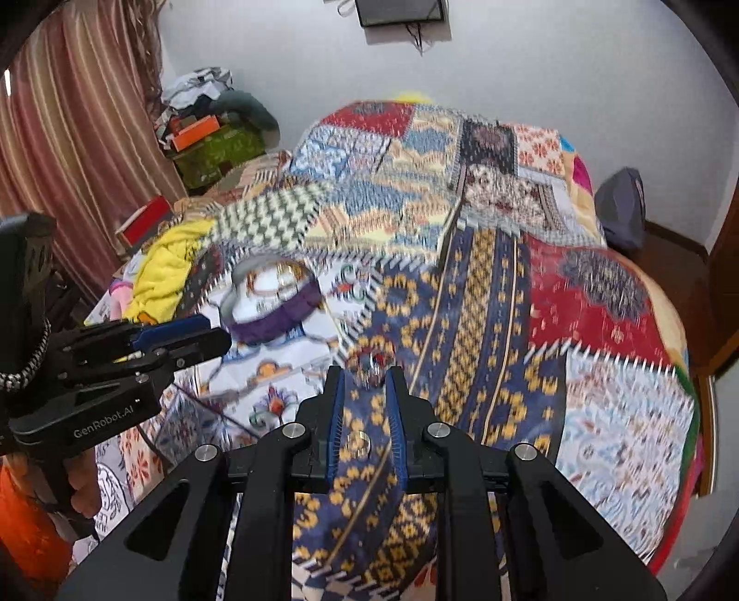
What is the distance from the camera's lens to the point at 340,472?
0.583 feet

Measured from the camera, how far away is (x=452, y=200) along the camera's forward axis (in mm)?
405

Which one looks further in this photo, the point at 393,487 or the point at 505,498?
the point at 393,487

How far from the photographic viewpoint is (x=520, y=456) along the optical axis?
61 millimetres

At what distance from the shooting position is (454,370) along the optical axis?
0.223 m

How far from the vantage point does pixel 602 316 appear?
6.87 inches

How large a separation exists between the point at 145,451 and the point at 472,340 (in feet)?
1.081

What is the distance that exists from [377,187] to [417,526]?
15.79 inches

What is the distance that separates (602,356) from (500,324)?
0.321ft

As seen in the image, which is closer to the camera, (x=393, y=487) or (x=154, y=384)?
(x=154, y=384)

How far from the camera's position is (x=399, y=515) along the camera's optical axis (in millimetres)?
147

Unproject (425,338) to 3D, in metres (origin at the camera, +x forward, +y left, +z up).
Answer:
(0.247, -0.057, -0.028)

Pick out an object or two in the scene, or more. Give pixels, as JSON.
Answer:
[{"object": "striped curtain", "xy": [69, 153]}]

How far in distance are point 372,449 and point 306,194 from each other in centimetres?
34.0

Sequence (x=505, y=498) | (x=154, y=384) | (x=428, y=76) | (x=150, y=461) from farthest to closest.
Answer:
1. (x=428, y=76)
2. (x=150, y=461)
3. (x=154, y=384)
4. (x=505, y=498)

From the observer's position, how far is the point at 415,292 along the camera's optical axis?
0.892ft

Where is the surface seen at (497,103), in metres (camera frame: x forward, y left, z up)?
(1.008, -0.667, 0.985)

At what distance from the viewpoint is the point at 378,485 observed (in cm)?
16.7
